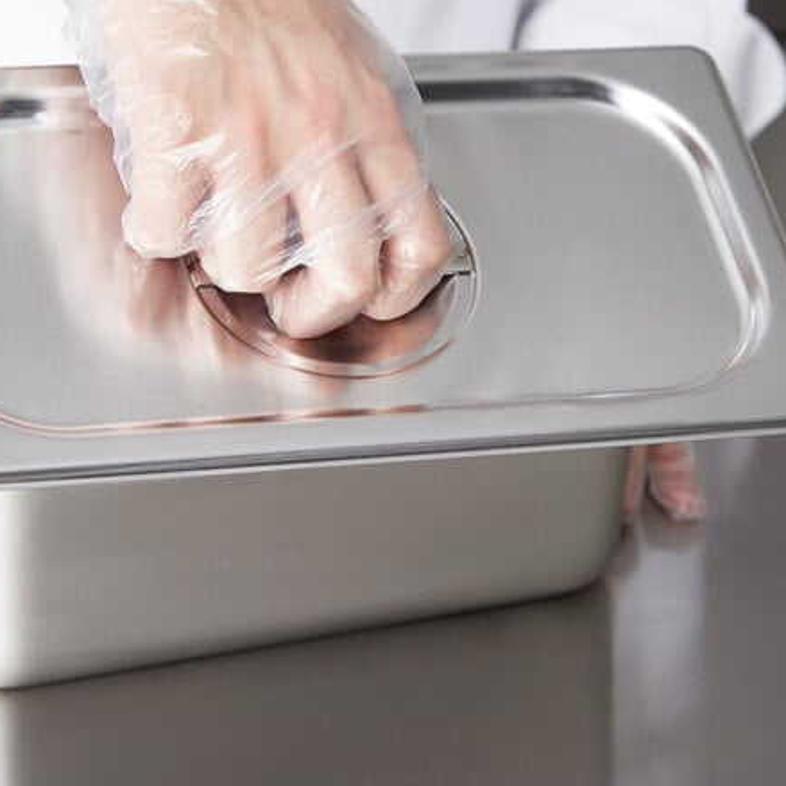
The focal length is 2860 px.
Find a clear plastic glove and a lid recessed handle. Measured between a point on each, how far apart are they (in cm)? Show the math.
Clear plastic glove: at (231, 70), depth ≈ 80.7 cm
Lid recessed handle: at (360, 333), depth ≈ 79.9 cm
Offset in the image plane ≈ 8.2 cm
Depth offset = 80.7 - 79.9 = 0.8 cm
Distance = √(offset in the image plane² + depth offset²) = √(8.2² + 0.8²) = 8.2 cm
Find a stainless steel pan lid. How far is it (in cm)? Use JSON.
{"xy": [206, 380], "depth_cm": 76.0}
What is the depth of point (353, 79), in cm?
81.8
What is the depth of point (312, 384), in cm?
76.5
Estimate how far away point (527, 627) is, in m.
0.855
